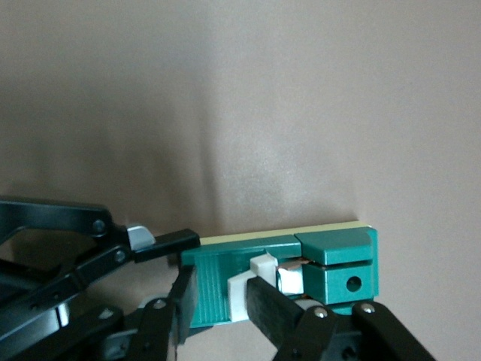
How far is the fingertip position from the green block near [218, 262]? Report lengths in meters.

About 0.015 meters

